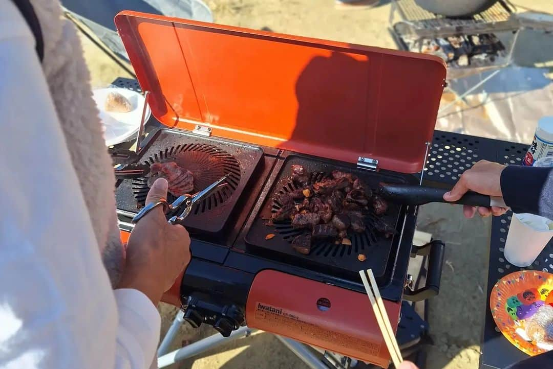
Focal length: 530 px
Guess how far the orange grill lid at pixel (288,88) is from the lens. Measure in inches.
Somewhere near 35.2 in.

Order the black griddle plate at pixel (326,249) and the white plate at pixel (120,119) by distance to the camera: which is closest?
The black griddle plate is nearer.

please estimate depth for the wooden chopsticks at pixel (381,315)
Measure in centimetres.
Close to 69.9 cm.

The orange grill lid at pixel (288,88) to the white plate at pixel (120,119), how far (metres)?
The distance is about 0.365 m.

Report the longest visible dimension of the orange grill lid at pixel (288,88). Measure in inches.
About 20.5 in, I think.

